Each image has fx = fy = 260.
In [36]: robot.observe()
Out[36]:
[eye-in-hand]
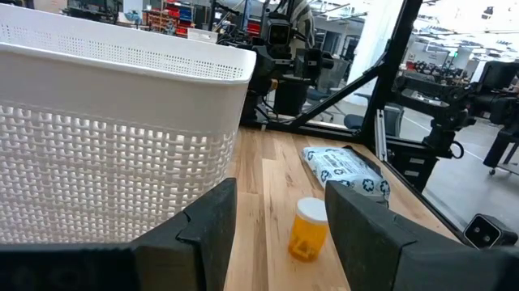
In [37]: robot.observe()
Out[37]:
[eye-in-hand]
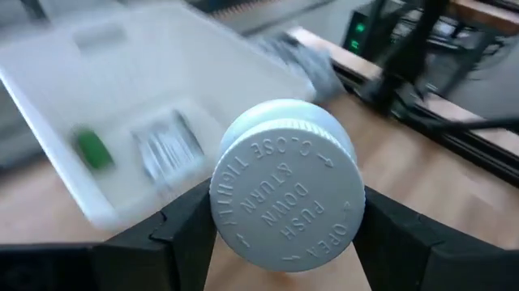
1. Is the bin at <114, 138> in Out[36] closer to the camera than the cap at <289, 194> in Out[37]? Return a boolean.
False
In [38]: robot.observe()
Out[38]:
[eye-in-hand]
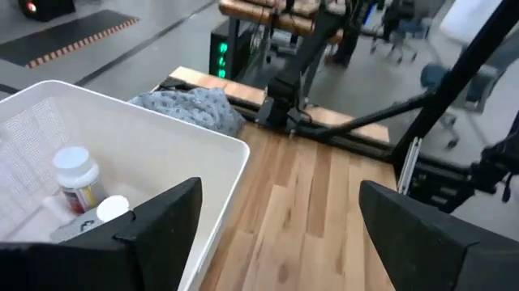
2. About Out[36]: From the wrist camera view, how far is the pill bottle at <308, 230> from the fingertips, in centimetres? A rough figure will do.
Roughly 21 centimeters.
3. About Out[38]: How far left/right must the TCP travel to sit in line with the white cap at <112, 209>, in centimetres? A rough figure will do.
24 centimeters to the left.
